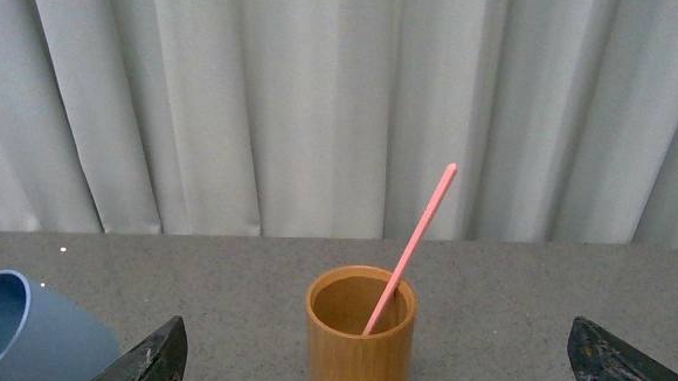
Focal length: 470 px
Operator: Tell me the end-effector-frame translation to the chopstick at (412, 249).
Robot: right: 5.2 cm, down: 12.2 cm, forward: 21.7 cm
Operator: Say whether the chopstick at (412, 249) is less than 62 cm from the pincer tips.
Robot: yes
